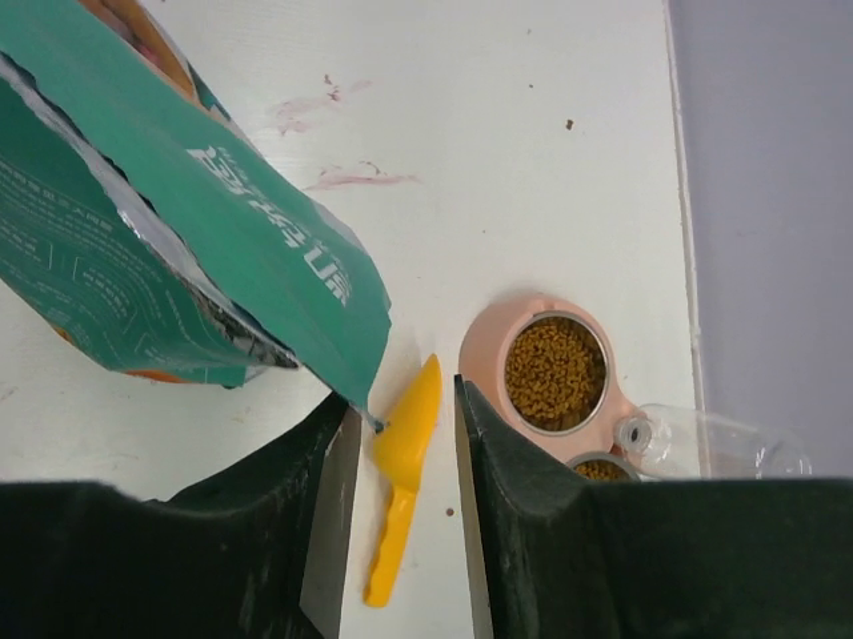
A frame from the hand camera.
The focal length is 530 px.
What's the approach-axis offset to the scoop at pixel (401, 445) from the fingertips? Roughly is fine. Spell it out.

thirteen centimetres

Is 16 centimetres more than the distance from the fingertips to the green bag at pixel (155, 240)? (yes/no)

yes

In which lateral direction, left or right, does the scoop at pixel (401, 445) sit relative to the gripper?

left

